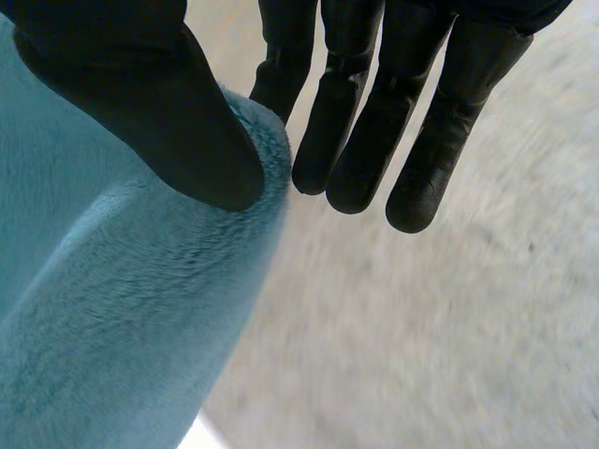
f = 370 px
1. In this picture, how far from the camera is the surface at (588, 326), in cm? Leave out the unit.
53.7
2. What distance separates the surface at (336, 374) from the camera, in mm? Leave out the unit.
614
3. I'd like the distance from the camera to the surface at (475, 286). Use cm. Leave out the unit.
58.3
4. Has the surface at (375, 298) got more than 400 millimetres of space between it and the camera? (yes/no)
yes
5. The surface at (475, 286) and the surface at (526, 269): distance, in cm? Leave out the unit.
7.9
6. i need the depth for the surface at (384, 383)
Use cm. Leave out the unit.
59.4
